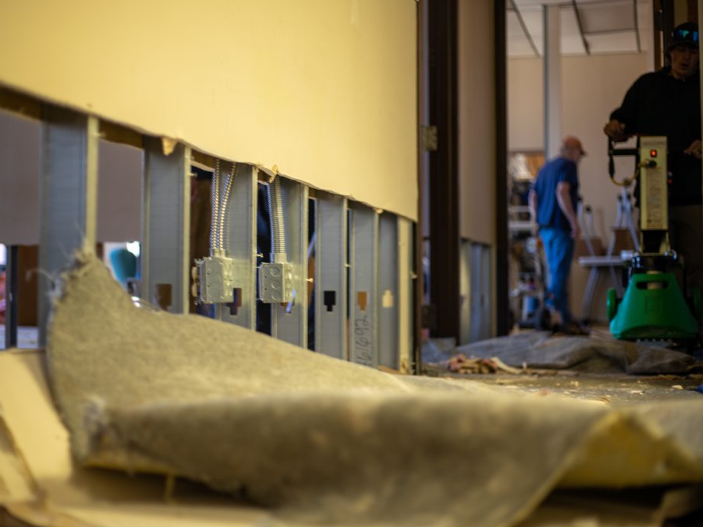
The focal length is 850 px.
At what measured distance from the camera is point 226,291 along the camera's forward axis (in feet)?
7.54

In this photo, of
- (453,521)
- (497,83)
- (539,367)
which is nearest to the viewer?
(453,521)

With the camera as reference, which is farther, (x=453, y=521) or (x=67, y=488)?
(x=67, y=488)

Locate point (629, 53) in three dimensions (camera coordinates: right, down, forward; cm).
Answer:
(380, -287, 1163)

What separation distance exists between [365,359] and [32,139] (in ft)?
6.10

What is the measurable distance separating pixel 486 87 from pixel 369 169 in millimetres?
3212

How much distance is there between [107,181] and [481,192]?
2.88m

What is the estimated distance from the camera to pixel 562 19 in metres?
10.5

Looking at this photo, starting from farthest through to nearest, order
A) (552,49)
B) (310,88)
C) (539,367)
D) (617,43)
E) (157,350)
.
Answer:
1. (617,43)
2. (552,49)
3. (539,367)
4. (310,88)
5. (157,350)

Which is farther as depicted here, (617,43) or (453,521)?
(617,43)

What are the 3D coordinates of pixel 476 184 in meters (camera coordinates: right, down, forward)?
(0.88, -0.55, 5.96)

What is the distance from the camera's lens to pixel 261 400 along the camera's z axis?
1.28 metres

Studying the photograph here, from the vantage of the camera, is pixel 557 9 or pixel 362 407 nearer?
pixel 362 407

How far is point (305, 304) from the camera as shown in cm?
280

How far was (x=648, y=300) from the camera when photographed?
424cm

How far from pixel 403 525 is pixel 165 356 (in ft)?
2.16

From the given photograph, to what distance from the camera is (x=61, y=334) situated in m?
1.52

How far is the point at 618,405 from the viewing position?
2488 millimetres

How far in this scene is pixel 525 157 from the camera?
12392mm

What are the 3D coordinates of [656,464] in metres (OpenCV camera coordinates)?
(0.44, 0.29, 1.22)

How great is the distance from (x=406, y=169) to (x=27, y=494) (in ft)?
9.63

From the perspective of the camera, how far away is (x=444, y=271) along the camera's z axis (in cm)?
522

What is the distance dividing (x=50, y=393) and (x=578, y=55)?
11.3 meters
